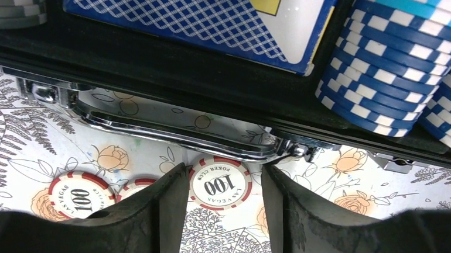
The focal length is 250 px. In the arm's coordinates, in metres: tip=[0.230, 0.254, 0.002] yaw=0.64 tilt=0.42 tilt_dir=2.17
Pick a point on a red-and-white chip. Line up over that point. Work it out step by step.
Red-and-white chip: at (80, 192)
Going straight down, the gripper lands at: (225, 166)
Offset right in the image ≈ -0.089 m
Offset up in the image ≈ -0.015 m
Image right, in the arm's axes = (cos(yaw), sin(yaw)) = (cos(0.64), sin(0.64)) = (0.802, 0.597)
Image up, in the arm's axes = (-sin(yaw), cos(yaw)) = (-0.597, 0.802)
Move = offset right × image right + offset up × image up = -0.089 × (0.802, 0.597) + (-0.015) × (-0.597, 0.802) = (-0.062, -0.065) m
New position = tip + move = (0.230, 0.254) + (-0.062, -0.065) = (0.168, 0.189) m
Length of the move = √((-0.062)² + (-0.065)²) = 0.090 m
Lined up already (within 0.02 m)? 0.090 ≥ 0.02, so no
